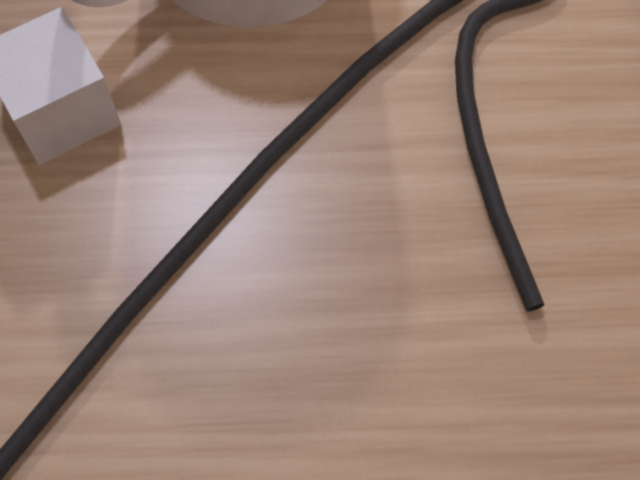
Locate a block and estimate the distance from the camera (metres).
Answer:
(53,86), 0.297 metres

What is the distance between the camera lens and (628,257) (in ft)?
1.014

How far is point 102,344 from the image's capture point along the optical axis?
0.292 m

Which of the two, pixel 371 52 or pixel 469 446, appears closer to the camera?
pixel 469 446

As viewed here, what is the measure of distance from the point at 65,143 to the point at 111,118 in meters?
0.017

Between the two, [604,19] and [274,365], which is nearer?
[274,365]

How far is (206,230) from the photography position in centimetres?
30.6

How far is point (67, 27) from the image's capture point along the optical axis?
0.305 m

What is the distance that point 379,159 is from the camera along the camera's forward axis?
322mm

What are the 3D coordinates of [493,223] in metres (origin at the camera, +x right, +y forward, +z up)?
(0.054, 0.309, 0.005)

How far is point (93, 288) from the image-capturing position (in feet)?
0.999

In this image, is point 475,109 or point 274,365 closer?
point 274,365

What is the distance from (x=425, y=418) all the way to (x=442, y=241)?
0.056 metres

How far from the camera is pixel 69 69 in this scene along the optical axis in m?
0.300

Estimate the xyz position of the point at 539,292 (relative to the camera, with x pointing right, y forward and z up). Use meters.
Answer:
(0.066, 0.300, -0.016)

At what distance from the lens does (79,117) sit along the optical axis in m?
0.310

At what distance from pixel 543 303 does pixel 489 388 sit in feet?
0.100
